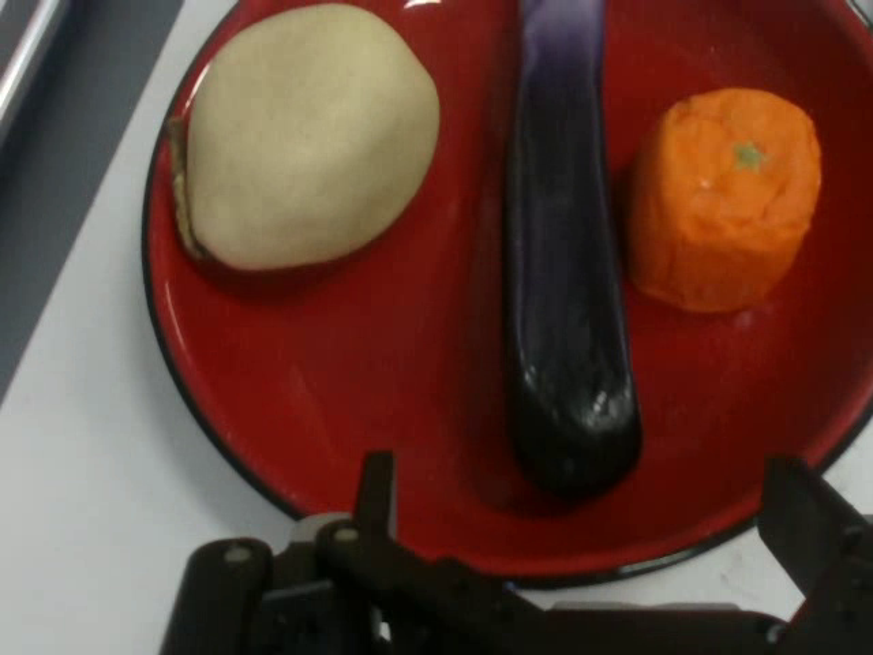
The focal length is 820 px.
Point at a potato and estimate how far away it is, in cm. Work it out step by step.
Location: (310, 138)
Edges: (171, 150), (440, 121)
Size in pixels = sqrt((440 - 171)^2 + (150 - 121)^2) = 271 px
Physical size ≈ 8.4 cm
Distance = focal length * physical size / size in pixels = 820 * 8.4 / 271 = 25.4 cm
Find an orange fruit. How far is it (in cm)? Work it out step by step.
Location: (726, 198)
Edges: (695, 312), (748, 89)
Size in pixels = sqrt((748 - 695)^2 + (312 - 89)^2) = 229 px
Physical size ≈ 6.7 cm
Distance = focal length * physical size / size in pixels = 820 * 6.7 / 229 = 24.0 cm
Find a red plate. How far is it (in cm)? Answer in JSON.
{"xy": [367, 355], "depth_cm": 28.1}
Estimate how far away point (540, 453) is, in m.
0.24
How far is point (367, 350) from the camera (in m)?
0.28
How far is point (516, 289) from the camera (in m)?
0.24
